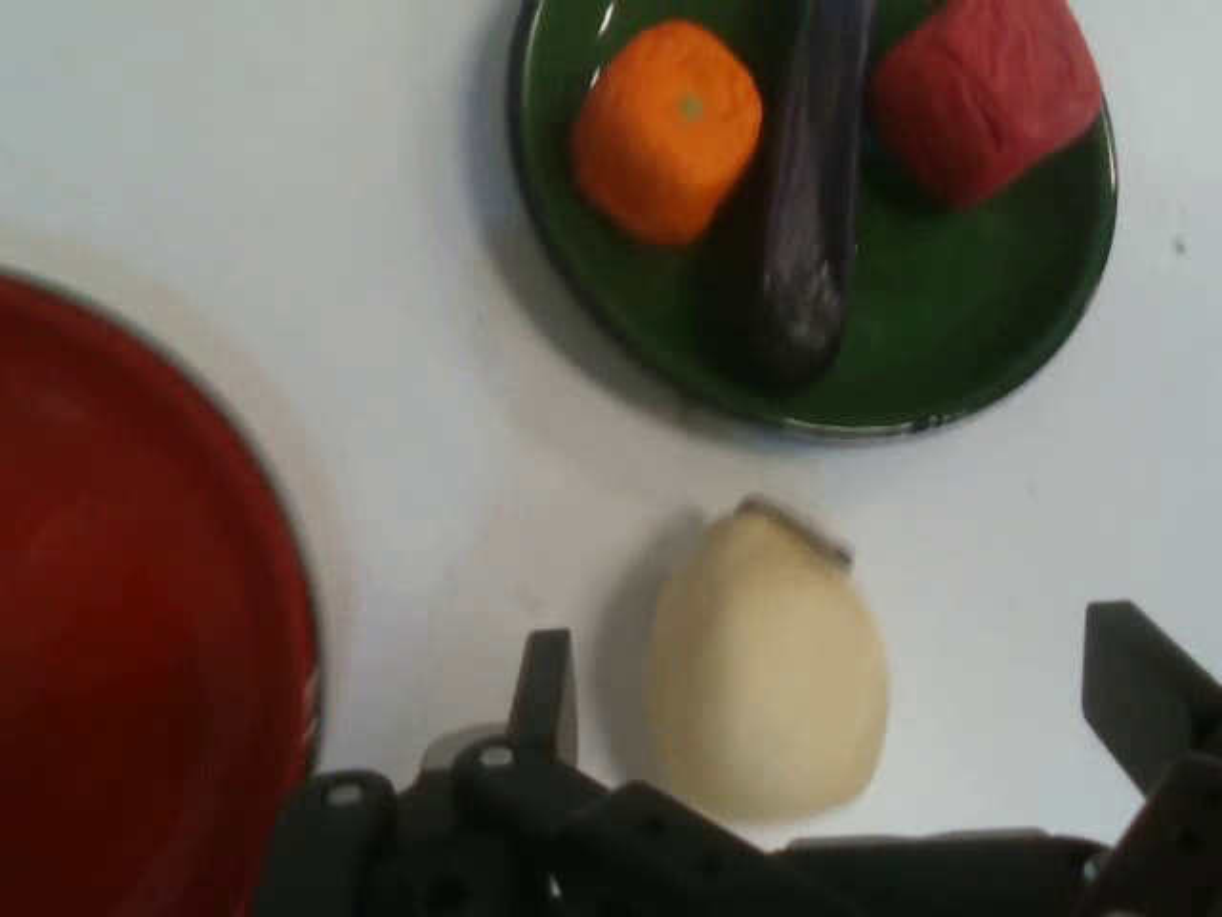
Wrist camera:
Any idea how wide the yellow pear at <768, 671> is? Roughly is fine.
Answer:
Approx. 7 cm
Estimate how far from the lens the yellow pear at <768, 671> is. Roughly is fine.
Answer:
Approx. 32 cm
